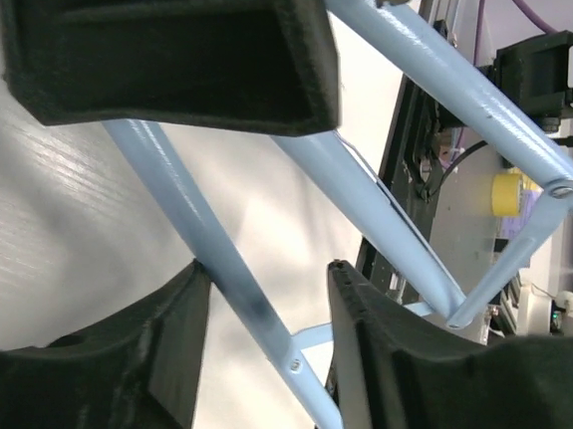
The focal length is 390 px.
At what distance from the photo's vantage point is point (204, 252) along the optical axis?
12.4 centimetres

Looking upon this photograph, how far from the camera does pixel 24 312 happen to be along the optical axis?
0.13m

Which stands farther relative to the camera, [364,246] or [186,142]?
[364,246]

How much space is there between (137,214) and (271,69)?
0.376 ft

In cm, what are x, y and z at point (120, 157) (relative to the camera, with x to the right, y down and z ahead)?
(-6.6, -2.3, 15.5)

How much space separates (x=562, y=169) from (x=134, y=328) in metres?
0.13

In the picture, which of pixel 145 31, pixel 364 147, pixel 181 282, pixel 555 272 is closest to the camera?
pixel 145 31

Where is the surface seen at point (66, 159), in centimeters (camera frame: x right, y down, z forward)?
(-7.8, -1.9, 13.9)

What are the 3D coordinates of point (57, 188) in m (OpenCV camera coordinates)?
(-0.081, -0.009, 0.137)

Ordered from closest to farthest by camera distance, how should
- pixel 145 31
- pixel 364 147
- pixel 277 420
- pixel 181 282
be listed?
pixel 145 31
pixel 181 282
pixel 277 420
pixel 364 147

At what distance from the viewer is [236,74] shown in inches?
2.80

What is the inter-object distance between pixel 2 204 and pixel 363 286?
0.12 m

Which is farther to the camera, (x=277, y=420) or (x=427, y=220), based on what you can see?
(x=427, y=220)

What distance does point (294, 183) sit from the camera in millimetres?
249

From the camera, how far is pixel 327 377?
289mm

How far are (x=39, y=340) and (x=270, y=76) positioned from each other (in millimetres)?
125

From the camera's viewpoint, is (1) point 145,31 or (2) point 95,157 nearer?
(1) point 145,31

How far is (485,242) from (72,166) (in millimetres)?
745

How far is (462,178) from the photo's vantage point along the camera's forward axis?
1.884ft

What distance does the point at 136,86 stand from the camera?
8.1 centimetres

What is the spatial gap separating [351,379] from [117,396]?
0.188 ft

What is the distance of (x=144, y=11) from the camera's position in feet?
0.22

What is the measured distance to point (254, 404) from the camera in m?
0.23
